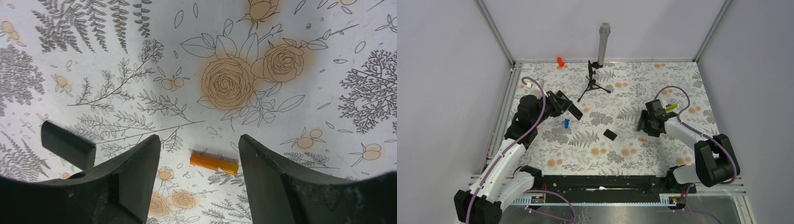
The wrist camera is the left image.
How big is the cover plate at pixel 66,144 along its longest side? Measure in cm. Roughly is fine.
7 centimeters
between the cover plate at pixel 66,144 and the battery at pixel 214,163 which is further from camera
The cover plate
